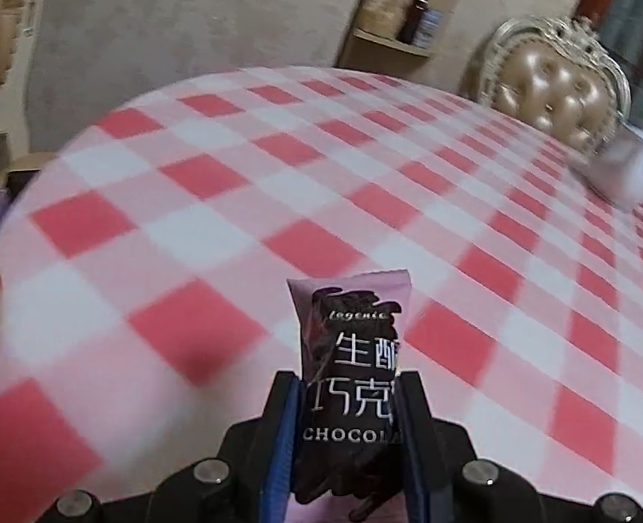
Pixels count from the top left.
Prompt: The spot at (311,419) — depth (cm)?
Response: 10.7

Prompt: depth of the spot at (0,84)
I need it in cm.
Response: 63.7

Prompt: Depth comparison between the spot at (168,31) and the spot at (185,483): which is farther?
Response: spot at (168,31)

Prompt: What's the depth of the spot at (292,7) in this frame (cm)?
Response: 97.6

Prompt: Compute the depth of the spot at (445,131) in camera coordinates. I need it in cm.
Response: 66.0

Prompt: the depth at the spot at (508,103) (cm)?
Response: 131.6

